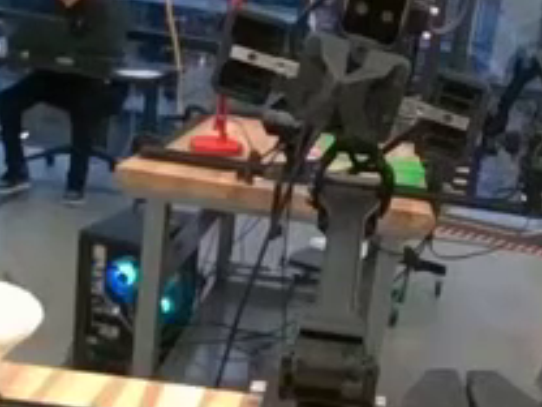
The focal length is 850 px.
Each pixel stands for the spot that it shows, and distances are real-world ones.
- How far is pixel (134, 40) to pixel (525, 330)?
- 2.30 m
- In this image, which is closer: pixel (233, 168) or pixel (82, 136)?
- pixel (233, 168)
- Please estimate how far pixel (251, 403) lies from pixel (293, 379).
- 0.17 m
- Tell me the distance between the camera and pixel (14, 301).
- 0.72 m
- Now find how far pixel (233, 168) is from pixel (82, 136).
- 2.14 m
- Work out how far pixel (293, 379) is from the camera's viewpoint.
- 0.76 m
